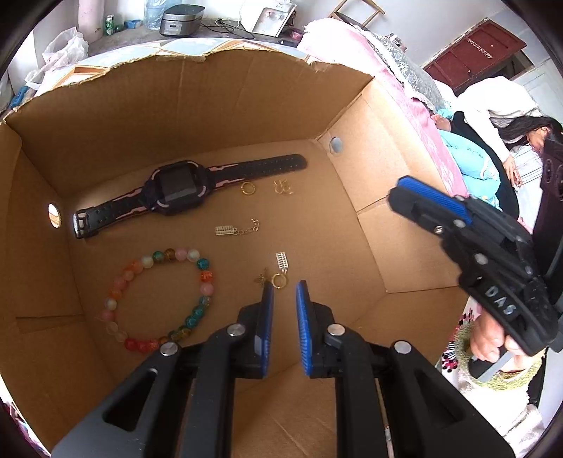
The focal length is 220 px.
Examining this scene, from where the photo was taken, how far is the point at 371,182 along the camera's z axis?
20.4 centimetres

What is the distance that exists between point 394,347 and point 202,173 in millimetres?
169

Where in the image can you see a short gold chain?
(232, 231)

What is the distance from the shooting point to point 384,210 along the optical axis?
20.2cm

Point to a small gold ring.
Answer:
[248, 188]

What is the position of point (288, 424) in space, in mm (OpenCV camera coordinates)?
(4, 109, 92)

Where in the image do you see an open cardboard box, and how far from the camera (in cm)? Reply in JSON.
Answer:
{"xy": [211, 106], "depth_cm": 12.7}

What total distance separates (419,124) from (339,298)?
429 mm

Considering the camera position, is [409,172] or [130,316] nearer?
[130,316]

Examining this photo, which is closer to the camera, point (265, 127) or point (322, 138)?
point (265, 127)

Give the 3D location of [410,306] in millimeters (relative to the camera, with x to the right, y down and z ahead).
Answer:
(122, 65, 173)

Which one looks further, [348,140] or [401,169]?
[348,140]

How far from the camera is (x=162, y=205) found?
0.141 meters

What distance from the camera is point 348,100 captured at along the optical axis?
179mm

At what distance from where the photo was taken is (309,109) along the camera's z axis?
6.96 inches

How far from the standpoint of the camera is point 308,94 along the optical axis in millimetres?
156

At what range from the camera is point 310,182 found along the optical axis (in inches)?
8.66

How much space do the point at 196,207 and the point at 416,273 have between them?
216 mm

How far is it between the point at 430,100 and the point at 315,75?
68.6 cm

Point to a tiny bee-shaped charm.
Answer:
[261,278]

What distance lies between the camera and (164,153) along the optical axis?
14.8cm
